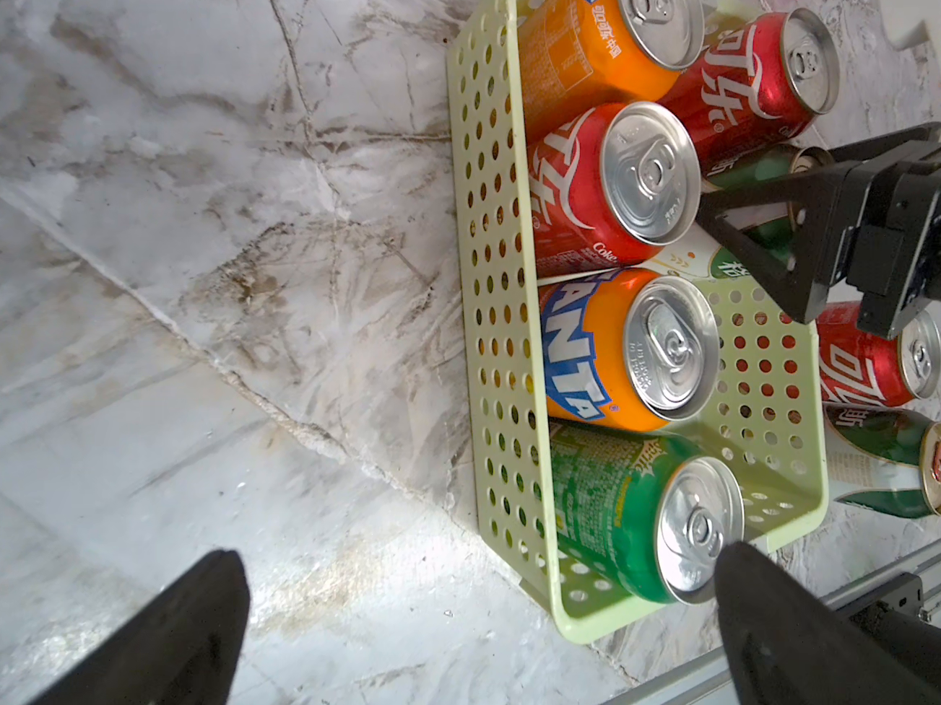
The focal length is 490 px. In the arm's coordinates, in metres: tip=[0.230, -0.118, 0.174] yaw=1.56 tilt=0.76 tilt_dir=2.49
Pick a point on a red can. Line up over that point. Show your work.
Red can: at (614, 167)
Spot straight below the gripper: (312, 443)
Offset right in the picture ~ 0.087 m
Offset up in the picture ~ 0.107 m
Picture right, in the arm's axes = (cos(yaw), sin(yaw)) = (cos(1.56), sin(1.56)) = (0.011, 1.000)
Picture up, in the arm's axes = (-sin(yaw), cos(yaw)) = (-1.000, 0.011)
Move = offset right * picture right + offset up * picture up = 0.087 * (0.011, 1.000) + 0.107 * (-1.000, 0.011) = (-0.106, 0.088) m
Goal = tip + move = (0.230, -0.118) + (-0.106, 0.088) = (0.124, -0.030) m
Length of the move = sqrt((-0.106)**2 + 0.088**2) = 0.138 m
Lined up before the move (within 0.02 m)? 0.138 >= 0.02, so no
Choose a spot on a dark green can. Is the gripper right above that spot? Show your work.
Dark green can: at (648, 501)
Spot straight below the gripper: (312, 443)
Offset right in the picture ~ 0.104 m
Offset up in the picture ~ -0.013 m
Picture right, in the arm's axes = (cos(yaw), sin(yaw)) = (cos(1.56), sin(1.56)) = (0.011, 1.000)
Picture up, in the arm's axes = (-sin(yaw), cos(yaw)) = (-1.000, 0.011)
Move = offset right * picture right + offset up * picture up = 0.104 * (0.011, 1.000) + (-0.013) * (-1.000, 0.011) = (0.014, 0.104) m
Goal = tip + move = (0.230, -0.118) + (0.014, 0.104) = (0.244, -0.014) m
Length of the move = sqrt(0.014**2 + 0.104**2) = 0.105 m
Lined up (within 0.02 m)? 0.105 >= 0.02, so no
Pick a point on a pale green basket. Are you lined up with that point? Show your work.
Pale green basket: at (769, 447)
Spot straight below the gripper: (312, 443)
Offset right in the picture ~ 0.278 m
Offset up in the picture ~ -0.017 m
Picture right, in the arm's axes = (cos(yaw), sin(yaw)) = (cos(1.56), sin(1.56)) = (0.011, 1.000)
Picture up, in the arm's axes = (-sin(yaw), cos(yaw)) = (-1.000, 0.011)
Move = offset right * picture right + offset up * picture up = 0.278 * (0.011, 1.000) + (-0.017) * (-1.000, 0.011) = (0.020, 0.278) m
Goal = tip + move = (0.230, -0.118) + (0.020, 0.278) = (0.250, 0.160) m
Length of the move = sqrt(0.020**2 + 0.278**2) = 0.279 m
Lined up (within 0.02 m)? 0.279 >= 0.02, so no
